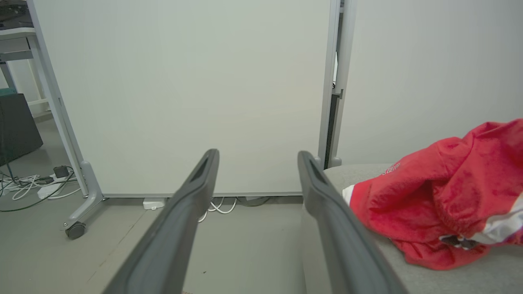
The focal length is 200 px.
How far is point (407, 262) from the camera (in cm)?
24.6
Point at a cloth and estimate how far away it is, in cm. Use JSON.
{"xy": [442, 202], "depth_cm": 21.6}
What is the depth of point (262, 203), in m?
0.911
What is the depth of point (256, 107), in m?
0.717
